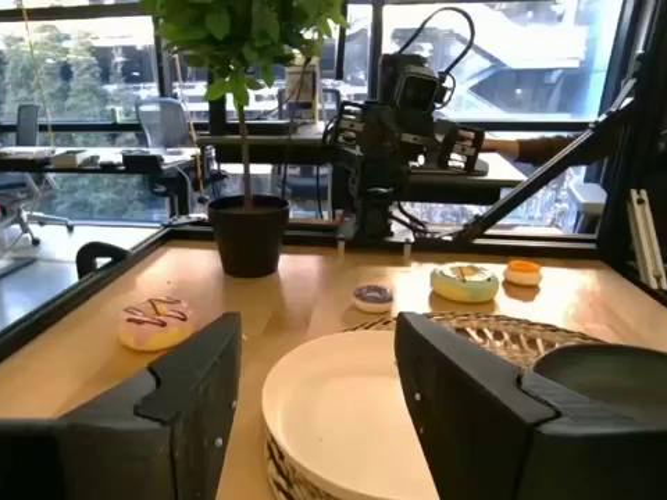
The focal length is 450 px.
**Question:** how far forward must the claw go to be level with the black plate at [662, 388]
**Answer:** 19.5 cm or so.

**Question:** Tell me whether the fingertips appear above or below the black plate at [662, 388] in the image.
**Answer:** In the image, the fingertips are above the black plate at [662, 388].

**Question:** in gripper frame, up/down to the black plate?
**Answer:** Jog 16.0 cm down.

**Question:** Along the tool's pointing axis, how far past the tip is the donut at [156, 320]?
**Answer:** The donut at [156, 320] is 29.3 cm ahead.

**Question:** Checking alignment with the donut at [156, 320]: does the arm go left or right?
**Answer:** Left, as far as I can tell.

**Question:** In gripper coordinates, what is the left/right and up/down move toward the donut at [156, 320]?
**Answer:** Move the gripper 13.4 cm left and 15.4 cm down.

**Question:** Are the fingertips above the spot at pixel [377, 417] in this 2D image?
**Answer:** Yes.

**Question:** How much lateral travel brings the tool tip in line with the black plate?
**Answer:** About 28.5 cm right.

